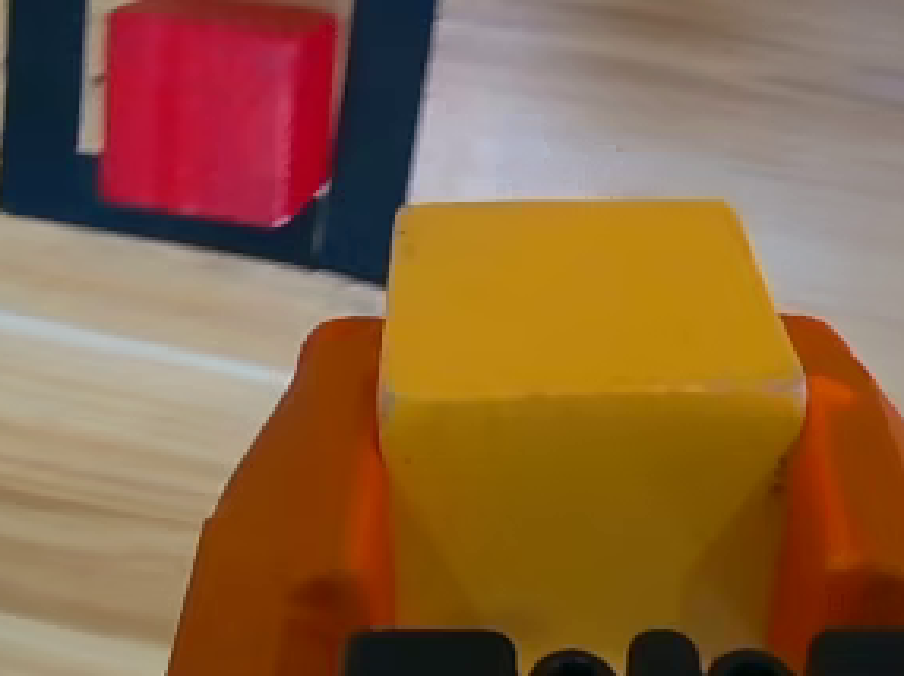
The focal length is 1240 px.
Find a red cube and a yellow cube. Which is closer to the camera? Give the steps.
Red cube: pixel (216, 77), depth ≈ 24.9 cm
Yellow cube: pixel (589, 358), depth ≈ 12.0 cm
Comparison: 12.0 < 24.9
Closer to the camera: yellow cube
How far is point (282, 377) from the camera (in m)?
0.315
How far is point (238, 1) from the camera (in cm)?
27.9
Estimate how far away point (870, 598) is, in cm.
10.2
